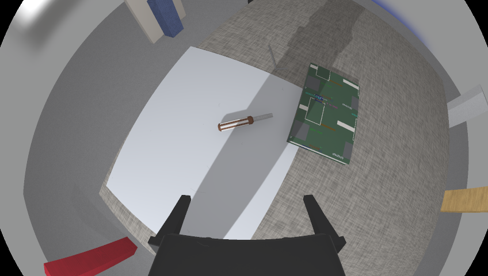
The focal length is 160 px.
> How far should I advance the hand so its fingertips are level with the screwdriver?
I'd say 194 mm.
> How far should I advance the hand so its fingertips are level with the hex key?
I'd say 297 mm.
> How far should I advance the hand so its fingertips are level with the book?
I'd say 202 mm.
